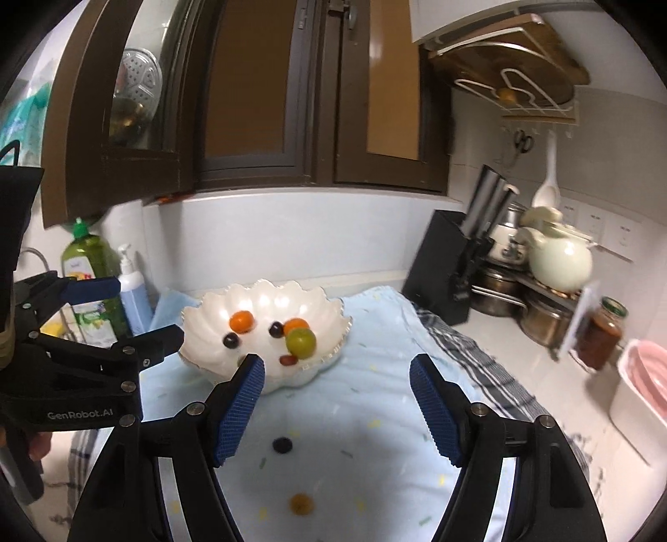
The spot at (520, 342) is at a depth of four hundred forty-eight millimetres.
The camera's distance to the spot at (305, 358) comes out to three hundred eighty millimetres.
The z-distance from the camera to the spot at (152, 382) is two hundred ninety-nine millimetres.
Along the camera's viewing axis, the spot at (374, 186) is five hundred ninety-one millimetres out.
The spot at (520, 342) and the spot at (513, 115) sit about five hundred sixty-eight millimetres from each other.
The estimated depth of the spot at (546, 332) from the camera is four hundred sixteen millimetres.
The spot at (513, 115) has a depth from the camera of four hundred thirty-two millimetres.
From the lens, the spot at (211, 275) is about four hundred seventy-seven millimetres away.
